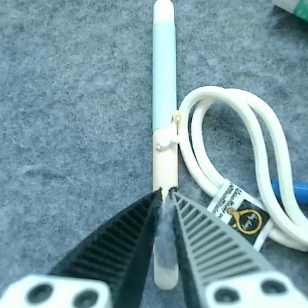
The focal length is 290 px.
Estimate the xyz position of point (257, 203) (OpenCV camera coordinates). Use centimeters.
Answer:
(4.6, 2.2, 12.7)

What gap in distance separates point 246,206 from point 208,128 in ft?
0.138

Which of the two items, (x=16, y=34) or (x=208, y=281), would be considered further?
(x=16, y=34)

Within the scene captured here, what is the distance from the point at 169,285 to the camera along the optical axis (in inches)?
5.11

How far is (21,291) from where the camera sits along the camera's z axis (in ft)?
0.241

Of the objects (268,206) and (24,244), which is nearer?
(268,206)

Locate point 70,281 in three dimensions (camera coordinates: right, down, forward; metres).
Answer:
(-0.021, 0.033, 0.076)

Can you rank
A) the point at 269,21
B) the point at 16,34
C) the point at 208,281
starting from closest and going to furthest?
1. the point at 208,281
2. the point at 269,21
3. the point at 16,34

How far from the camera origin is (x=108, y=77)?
0.515 feet

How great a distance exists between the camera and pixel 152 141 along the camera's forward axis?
14.7cm

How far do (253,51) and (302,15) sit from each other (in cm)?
2.6

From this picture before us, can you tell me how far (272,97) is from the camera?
0.140 metres

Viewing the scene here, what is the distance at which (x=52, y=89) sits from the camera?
162 millimetres

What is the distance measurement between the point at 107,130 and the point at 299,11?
107mm

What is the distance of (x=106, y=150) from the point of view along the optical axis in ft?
0.495

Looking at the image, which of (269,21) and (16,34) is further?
(16,34)

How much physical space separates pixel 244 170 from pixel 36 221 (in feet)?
0.353

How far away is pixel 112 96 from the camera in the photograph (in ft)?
0.508

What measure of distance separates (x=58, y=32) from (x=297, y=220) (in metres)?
0.156

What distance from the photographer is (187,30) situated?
0.153 m

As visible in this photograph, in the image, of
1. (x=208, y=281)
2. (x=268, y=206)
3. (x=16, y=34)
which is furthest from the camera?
(x=16, y=34)

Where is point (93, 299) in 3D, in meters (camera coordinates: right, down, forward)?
(-0.015, 0.036, 0.074)

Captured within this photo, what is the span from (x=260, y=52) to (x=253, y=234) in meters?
0.089
